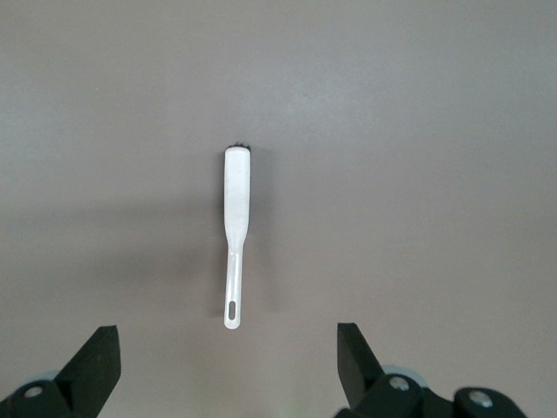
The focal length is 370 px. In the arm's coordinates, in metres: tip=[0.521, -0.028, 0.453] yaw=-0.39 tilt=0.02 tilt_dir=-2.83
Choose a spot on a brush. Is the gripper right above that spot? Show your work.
Brush: at (237, 214)
Spot straight below the gripper: (247, 199)
Offset right in the image ~ -0.015 m
Offset up in the image ~ -0.024 m
Image right, in the arm's axes = (cos(yaw), sin(yaw)) = (cos(-0.39), sin(-0.39)) = (0.925, -0.380)
Image up, in the arm's axes = (-sin(yaw), cos(yaw)) = (0.380, 0.925)
Move = offset right * image right + offset up * image up = -0.015 * (0.925, -0.380) + (-0.024) * (0.380, 0.925) = (-0.023, -0.017) m
Target = tip + move = (0.521, -0.028) + (-0.023, -0.017) = (0.498, -0.045) m
Distance to move = sqrt((-0.023)**2 + (-0.017)**2) = 0.029 m
Lined up (within 0.02 m)? 0.029 >= 0.02, so no
